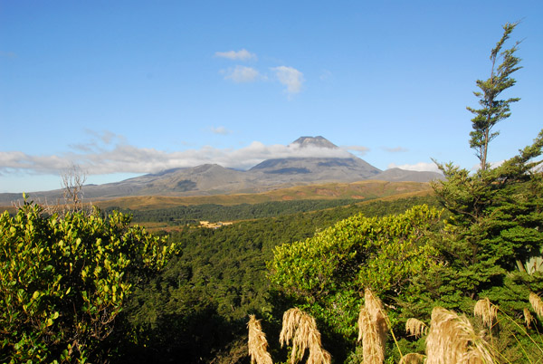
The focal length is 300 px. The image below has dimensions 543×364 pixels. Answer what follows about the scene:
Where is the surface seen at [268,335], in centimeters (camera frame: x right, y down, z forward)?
(-14, 666, 1314)

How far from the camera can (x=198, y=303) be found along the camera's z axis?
3014 cm

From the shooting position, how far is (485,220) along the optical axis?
16000 millimetres

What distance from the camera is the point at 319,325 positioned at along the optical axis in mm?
12992

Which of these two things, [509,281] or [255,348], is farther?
[509,281]

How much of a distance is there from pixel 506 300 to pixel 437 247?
3916mm

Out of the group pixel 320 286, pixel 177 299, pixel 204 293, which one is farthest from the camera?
pixel 204 293

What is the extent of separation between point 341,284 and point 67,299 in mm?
11353

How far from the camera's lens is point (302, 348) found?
484 centimetres

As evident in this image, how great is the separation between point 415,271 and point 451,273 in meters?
1.79

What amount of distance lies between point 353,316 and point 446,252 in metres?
8.44

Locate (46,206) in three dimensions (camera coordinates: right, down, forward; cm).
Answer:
(-1405, 155, 1892)

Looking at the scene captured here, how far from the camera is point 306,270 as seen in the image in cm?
1394

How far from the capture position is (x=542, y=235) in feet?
50.9

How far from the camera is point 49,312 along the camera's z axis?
736cm

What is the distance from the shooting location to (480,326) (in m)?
5.66

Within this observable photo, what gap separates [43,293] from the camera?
6.70 metres

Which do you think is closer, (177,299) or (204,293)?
(177,299)

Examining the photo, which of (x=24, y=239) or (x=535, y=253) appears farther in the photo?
(x=535, y=253)

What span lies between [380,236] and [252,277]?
47619mm

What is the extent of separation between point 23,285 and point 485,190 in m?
21.0

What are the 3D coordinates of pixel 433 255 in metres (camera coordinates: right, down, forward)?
(10.07, 4.60, 18.88)

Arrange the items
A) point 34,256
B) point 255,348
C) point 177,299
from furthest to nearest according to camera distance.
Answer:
point 177,299 → point 34,256 → point 255,348
